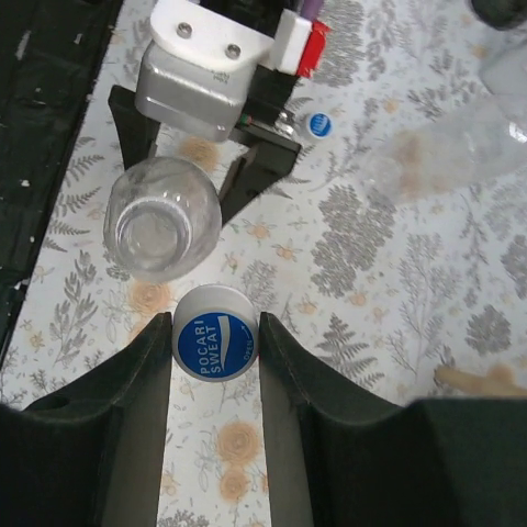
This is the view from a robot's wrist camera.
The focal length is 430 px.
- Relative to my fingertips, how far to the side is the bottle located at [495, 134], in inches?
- 7.8 in to the right or so.
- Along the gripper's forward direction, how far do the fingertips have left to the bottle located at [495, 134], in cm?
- Still 19.1 cm.
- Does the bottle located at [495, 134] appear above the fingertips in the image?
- Yes.
